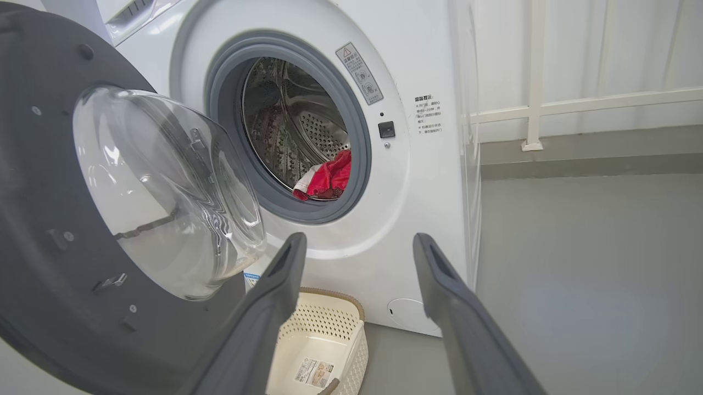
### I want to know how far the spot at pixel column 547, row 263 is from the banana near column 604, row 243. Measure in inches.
I can't spot any banana.

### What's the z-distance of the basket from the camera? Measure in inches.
23.1 inches.

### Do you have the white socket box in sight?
Nope.

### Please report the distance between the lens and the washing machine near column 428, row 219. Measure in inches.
15.3 inches.

